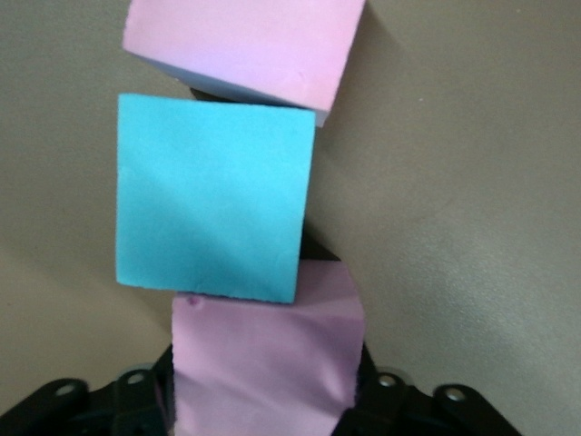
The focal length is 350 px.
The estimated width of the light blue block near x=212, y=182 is 6 centimeters.
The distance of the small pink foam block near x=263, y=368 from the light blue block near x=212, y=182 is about 6 centimeters.
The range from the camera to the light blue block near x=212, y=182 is 11 centimeters.
